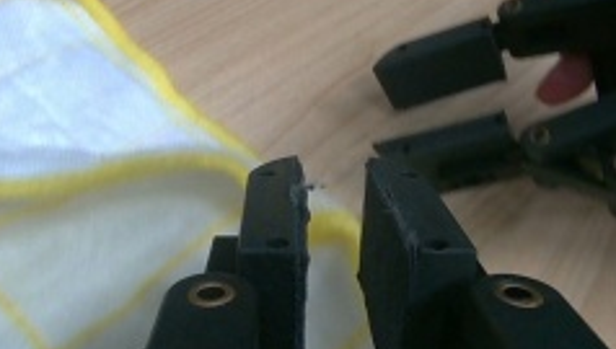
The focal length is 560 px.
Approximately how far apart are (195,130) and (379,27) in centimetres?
10.4

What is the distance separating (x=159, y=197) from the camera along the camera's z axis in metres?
0.17

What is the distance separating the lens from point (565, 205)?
21.5 centimetres

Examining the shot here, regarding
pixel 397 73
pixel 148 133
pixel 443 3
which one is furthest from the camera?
pixel 443 3

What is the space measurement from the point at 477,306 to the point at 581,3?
0.14m

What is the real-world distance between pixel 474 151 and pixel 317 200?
0.05 metres

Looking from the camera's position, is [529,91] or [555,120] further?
[529,91]

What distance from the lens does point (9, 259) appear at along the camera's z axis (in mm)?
144

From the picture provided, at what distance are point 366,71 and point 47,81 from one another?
0.12 metres

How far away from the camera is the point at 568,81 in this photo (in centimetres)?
19.6

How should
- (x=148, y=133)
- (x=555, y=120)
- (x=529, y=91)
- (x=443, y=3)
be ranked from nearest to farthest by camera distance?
(x=555, y=120)
(x=148, y=133)
(x=529, y=91)
(x=443, y=3)

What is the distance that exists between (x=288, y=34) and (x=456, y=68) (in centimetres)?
7.0

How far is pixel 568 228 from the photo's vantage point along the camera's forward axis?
0.21 metres

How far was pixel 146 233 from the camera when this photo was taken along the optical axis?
15.9 cm

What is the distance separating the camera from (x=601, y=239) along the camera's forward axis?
21.0cm

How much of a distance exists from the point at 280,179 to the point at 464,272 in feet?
0.12

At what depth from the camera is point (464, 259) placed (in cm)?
7.6

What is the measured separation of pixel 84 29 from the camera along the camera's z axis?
0.643 feet

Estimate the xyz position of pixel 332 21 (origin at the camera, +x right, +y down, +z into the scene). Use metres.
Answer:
(0.010, -0.064, 0.240)

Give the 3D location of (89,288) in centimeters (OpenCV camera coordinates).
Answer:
(-5.8, 3.0, 14.6)

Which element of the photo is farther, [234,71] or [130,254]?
[234,71]

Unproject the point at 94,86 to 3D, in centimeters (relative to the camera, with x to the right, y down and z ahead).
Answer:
(-7.1, -2.9, 18.3)

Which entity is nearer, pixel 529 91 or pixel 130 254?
pixel 130 254
